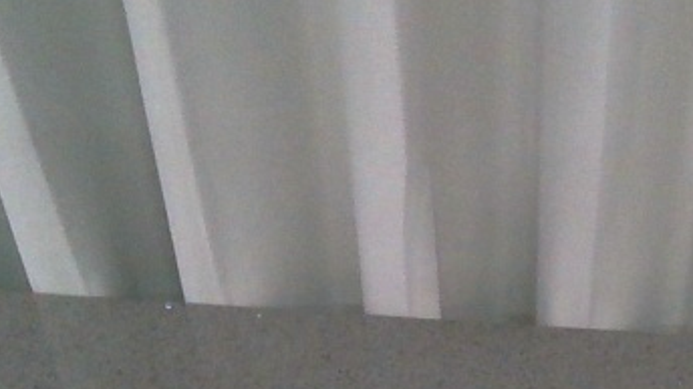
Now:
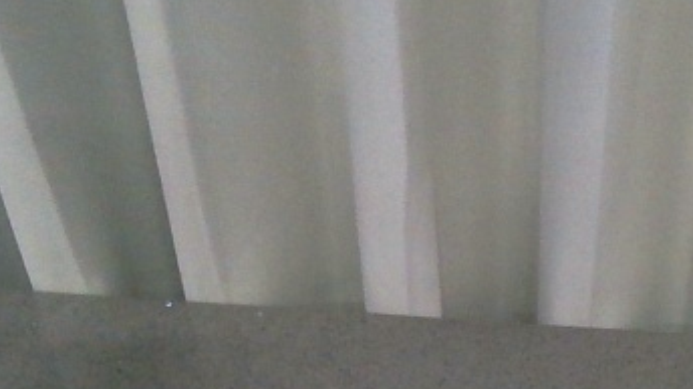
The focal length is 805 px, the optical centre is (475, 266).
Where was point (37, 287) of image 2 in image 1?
[36, 288]
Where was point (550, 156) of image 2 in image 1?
[549, 157]
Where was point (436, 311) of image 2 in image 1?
[434, 312]
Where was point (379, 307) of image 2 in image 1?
[378, 308]
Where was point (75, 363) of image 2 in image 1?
[74, 365]
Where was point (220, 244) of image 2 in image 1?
[219, 246]
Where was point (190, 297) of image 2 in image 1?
[189, 299]
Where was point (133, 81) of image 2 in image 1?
[133, 83]
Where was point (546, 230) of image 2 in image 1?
[545, 232]
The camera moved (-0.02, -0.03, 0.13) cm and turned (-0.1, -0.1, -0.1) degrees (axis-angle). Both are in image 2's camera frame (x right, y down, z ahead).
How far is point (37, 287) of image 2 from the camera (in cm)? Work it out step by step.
Same point in image 1: (36, 288)
Lens distortion: small
With the camera's turn undone = (36, 288) rotated by (0.1, 0.1, 0.1) degrees = (38, 286)
Parallax in x = 38 - 37 = 1 px, too small to triangulate
Depth ≈ 70.4 cm
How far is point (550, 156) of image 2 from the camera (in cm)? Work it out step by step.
Same point in image 1: (549, 157)
Lens distortion: small
With the camera's turn undone = (549, 157) rotated by (0.1, 0.1, 0.1) degrees = (551, 156)
Parallax in x = 551 - 550 = 1 px, too small to triangulate
Depth ≈ 59.1 cm
